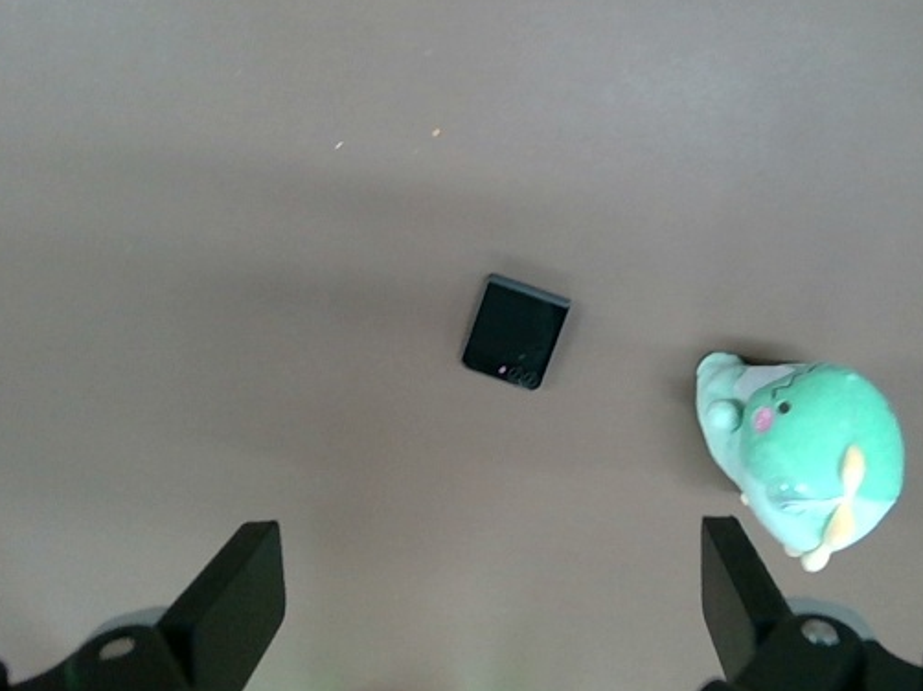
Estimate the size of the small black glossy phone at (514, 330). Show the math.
Actual size ~ 8.6 cm
Edges: (499, 379), (530, 285)
Apparent size = sqrt((530 - 499)**2 + (379 - 285)**2) = 99 px
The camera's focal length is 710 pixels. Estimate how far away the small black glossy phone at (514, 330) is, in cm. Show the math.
Depth = focal length * actual size / apparent size = 710 * 8.6 / 99 = 61.7 cm
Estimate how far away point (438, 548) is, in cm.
65.2
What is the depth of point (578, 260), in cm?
59.4
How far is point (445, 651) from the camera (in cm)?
67.4
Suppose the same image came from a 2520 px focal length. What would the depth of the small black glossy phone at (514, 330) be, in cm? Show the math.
Depth = focal length * actual size / apparent size = 2520 * 8.6 / 99 = 218.9 cm
